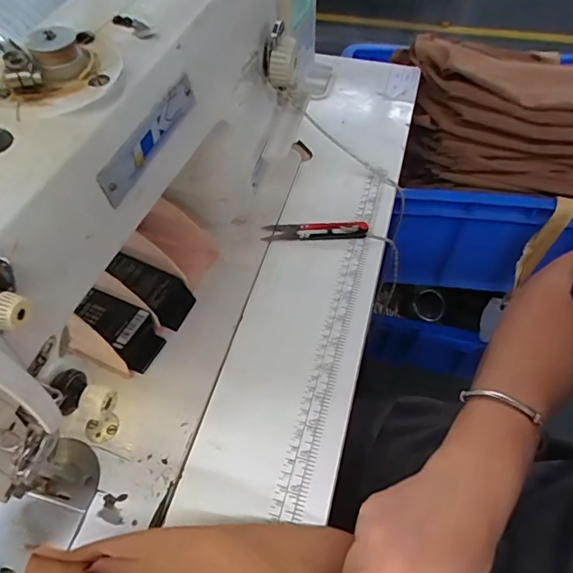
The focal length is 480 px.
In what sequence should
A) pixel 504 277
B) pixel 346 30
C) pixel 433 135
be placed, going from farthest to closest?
pixel 346 30, pixel 504 277, pixel 433 135

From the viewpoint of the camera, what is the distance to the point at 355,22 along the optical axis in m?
2.162

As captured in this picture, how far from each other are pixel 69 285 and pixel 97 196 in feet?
0.162

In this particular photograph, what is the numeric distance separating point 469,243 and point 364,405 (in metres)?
0.287

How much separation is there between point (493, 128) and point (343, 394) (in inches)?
16.55

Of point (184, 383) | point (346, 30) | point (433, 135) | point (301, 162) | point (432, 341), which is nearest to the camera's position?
point (184, 383)

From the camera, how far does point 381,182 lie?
0.518 metres

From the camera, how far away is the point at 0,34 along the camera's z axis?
527mm

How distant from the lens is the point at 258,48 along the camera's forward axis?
0.416 meters

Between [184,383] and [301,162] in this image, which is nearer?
[184,383]

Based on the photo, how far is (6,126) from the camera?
23.5 cm

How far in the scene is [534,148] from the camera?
61.3 cm

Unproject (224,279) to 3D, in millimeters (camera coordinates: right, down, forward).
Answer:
(-60, -7, 462)

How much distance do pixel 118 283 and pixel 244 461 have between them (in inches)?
6.80

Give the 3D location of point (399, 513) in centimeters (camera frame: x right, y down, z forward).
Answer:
(6.9, 13.8, 29.2)

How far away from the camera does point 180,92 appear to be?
307mm

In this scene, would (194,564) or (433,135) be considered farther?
(433,135)

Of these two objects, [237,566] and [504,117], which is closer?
[237,566]

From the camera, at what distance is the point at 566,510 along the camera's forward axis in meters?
0.377

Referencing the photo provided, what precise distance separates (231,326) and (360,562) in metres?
0.214

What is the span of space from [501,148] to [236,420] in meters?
0.491

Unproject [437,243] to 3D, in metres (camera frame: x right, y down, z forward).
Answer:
(0.217, -0.062, 0.686)

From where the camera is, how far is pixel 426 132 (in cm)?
65.3
